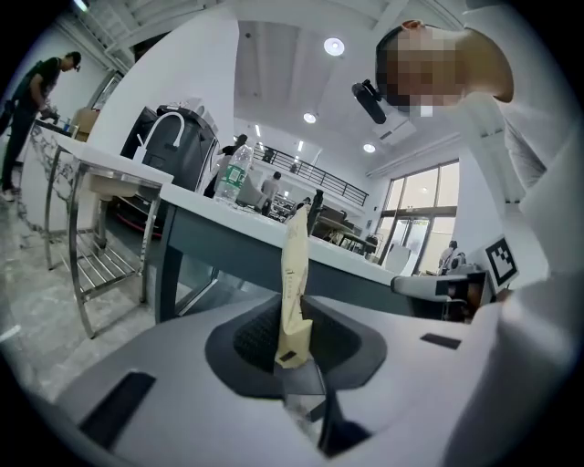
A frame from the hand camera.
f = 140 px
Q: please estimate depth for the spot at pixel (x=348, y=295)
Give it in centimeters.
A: Somewhere near 24.7 centimeters.
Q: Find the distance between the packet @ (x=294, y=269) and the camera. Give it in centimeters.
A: Somewhere near 11.1 centimeters.
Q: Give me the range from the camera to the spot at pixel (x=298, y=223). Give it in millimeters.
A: The camera is 126 millimeters from the spot at pixel (x=298, y=223).
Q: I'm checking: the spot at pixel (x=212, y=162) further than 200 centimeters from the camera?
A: no
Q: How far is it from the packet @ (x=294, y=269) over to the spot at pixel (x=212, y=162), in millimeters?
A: The distance is about 1573 millimeters.
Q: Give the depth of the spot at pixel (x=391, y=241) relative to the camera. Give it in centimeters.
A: 476.7 centimeters or so.
